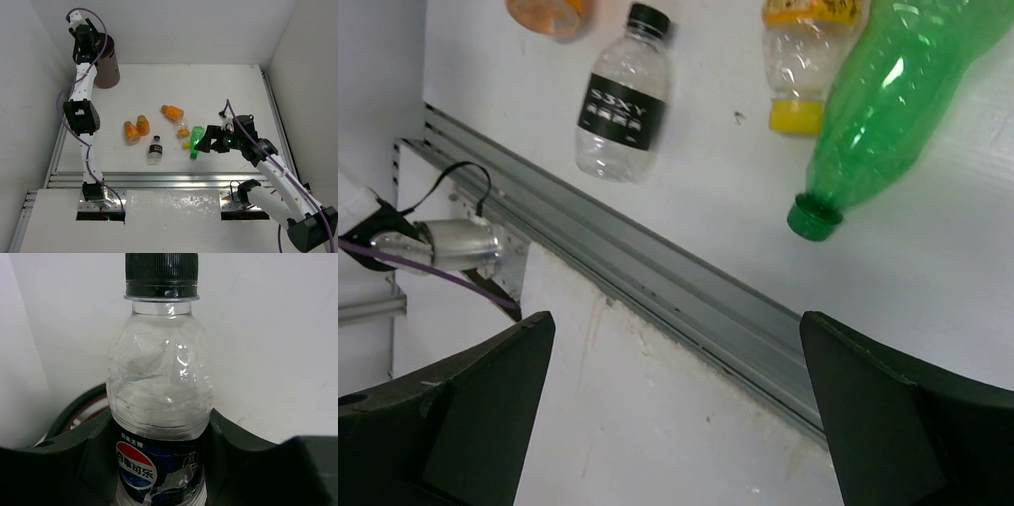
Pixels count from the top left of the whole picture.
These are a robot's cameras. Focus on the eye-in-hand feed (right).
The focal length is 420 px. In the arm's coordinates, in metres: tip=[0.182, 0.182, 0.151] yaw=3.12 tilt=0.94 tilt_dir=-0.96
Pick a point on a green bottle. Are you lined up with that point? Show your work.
Green bottle: pixel (887, 106)
Going straight down, the gripper lands at: (836, 263)
Offset right in the picture ≈ 0.040 m
Offset up in the picture ≈ 0.088 m
Picture right, in the arm's axes = (cos(yaw), sin(yaw)) = (cos(3.12), sin(3.12)) = (-1.000, 0.022)
Picture up, in the arm's axes = (-sin(yaw), cos(yaw)) = (-0.022, -1.000)
Move = offset right × picture right + offset up × picture up = 0.040 × (-1.000, 0.022) + 0.088 × (-0.022, -1.000) = (-0.042, -0.087) m
Goal = tip + move = (0.182, 0.182) + (-0.042, -0.087) = (0.140, 0.095) m
Distance to move = √((-0.042)² + (-0.087)²) = 0.097 m
Lined up (within 0.02 m)? 0.097 ≥ 0.02, so no
